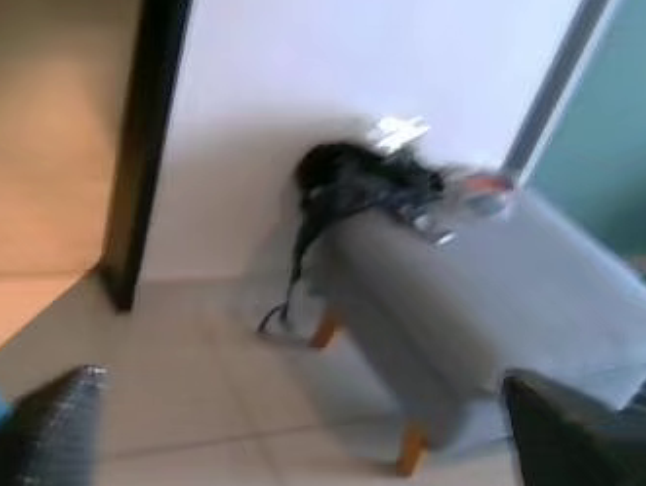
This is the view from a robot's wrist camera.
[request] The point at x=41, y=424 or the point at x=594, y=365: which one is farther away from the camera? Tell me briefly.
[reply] The point at x=594, y=365.
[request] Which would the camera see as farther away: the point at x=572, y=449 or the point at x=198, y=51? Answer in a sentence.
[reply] That's the point at x=198, y=51.
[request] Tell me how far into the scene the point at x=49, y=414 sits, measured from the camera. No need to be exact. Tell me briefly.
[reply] About 0.09 m from the camera.
